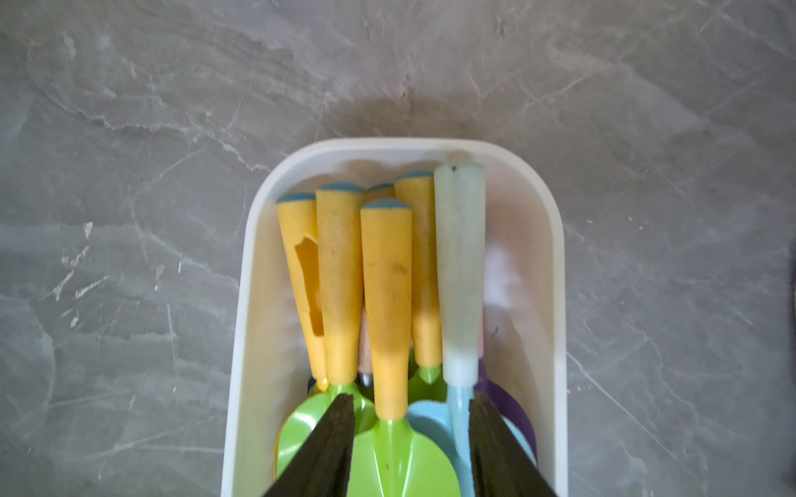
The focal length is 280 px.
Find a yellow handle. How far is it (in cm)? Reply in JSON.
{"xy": [385, 214], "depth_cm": 13.2}
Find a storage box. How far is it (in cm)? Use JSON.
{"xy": [523, 285], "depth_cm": 16.8}
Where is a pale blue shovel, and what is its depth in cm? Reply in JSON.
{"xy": [440, 420], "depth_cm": 14.9}
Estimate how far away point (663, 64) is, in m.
0.214
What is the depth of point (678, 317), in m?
0.196
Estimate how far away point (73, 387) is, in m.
0.213
